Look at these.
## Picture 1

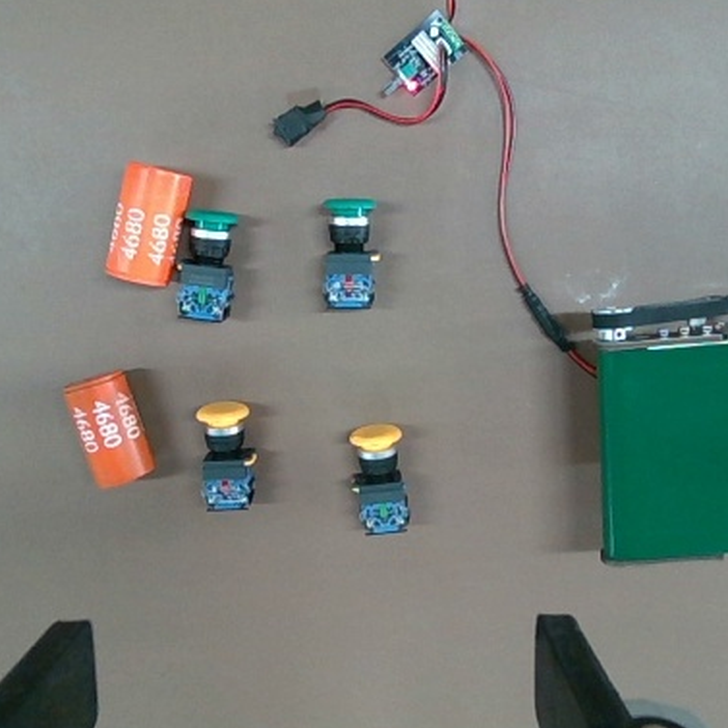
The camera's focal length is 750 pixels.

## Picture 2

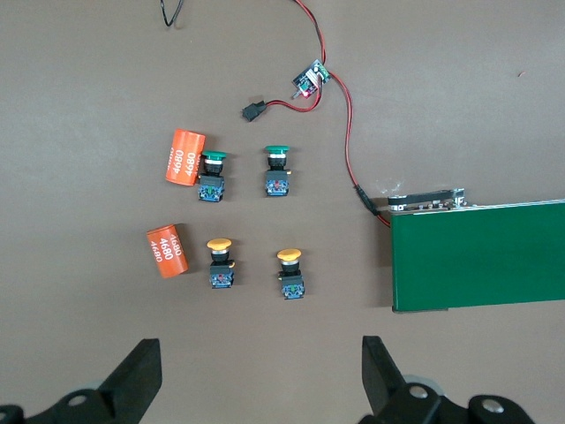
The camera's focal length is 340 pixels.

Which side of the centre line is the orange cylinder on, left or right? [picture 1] left
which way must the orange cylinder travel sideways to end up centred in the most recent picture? right
